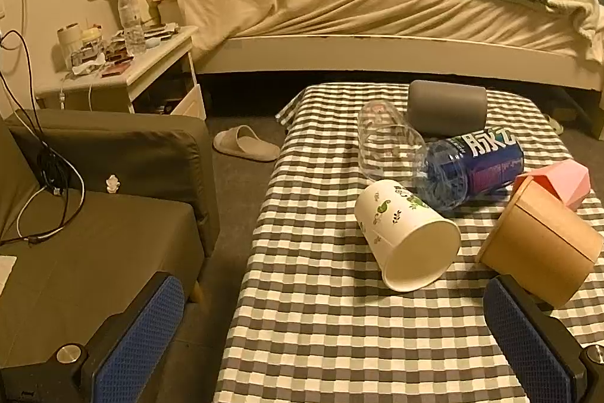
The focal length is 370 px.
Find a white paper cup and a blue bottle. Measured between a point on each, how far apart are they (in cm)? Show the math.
White paper cup: pixel (413, 241), depth ≈ 26.3 cm
Blue bottle: pixel (466, 166), depth ≈ 32.9 cm
Offset across the image ≈ 8.8 cm
Depth offset = 32.9 - 26.3 = 6.6 cm
Total distance = √(offset across the image² + depth offset²) = √(8.8² + 6.6²) = 11.0 cm
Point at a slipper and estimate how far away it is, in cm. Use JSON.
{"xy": [238, 142], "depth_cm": 133.1}
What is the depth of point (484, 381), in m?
0.221
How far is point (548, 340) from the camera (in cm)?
7.1
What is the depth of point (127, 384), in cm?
6.9
